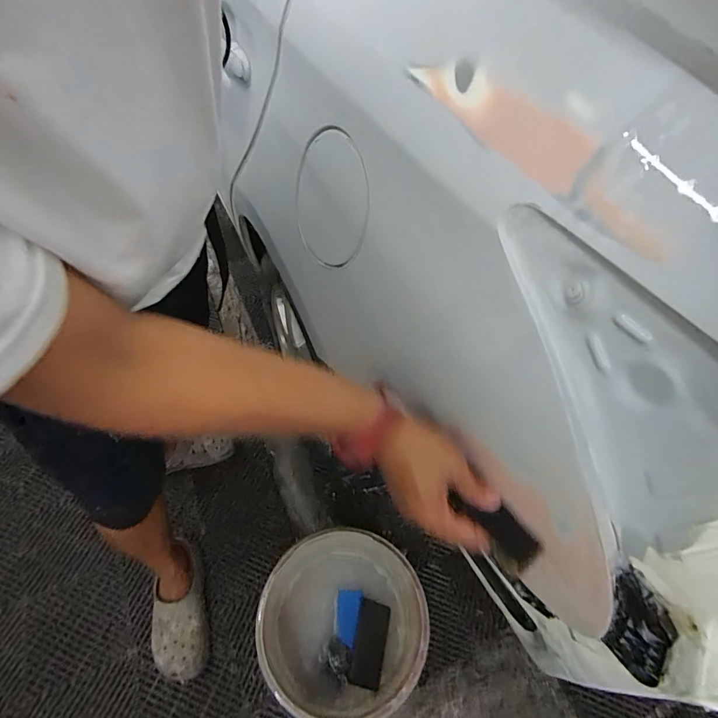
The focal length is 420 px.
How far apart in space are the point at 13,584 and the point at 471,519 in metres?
1.154

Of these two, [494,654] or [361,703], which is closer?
[361,703]

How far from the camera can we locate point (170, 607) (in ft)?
3.058

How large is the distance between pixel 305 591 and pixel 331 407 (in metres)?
0.728

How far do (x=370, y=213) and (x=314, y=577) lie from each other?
0.796 meters

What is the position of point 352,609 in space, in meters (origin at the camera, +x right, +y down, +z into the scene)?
(-0.014, 0.527, 0.890)

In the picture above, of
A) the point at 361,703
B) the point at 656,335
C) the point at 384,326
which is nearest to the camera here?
the point at 656,335

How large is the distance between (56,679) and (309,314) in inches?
38.59

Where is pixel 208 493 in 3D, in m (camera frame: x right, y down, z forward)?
(-0.404, 0.360, 1.130)

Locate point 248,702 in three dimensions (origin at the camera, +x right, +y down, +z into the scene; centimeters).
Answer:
(-23.5, 73.5, 90.3)

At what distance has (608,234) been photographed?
28.5cm

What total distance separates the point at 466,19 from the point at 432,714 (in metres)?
1.204

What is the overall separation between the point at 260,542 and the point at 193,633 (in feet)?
0.771

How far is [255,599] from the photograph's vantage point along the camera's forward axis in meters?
1.017

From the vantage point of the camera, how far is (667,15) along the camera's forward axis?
278 mm

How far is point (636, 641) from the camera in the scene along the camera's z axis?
0.350 metres

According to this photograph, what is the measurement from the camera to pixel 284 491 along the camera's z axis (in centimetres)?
118.8

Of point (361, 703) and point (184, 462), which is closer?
point (361, 703)

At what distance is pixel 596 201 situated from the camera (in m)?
0.289

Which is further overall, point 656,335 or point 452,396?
point 452,396

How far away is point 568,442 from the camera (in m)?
0.340

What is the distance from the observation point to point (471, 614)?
40.64 inches

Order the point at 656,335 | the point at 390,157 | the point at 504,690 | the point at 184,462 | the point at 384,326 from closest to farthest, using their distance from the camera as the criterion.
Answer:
the point at 656,335 < the point at 390,157 < the point at 384,326 < the point at 504,690 < the point at 184,462
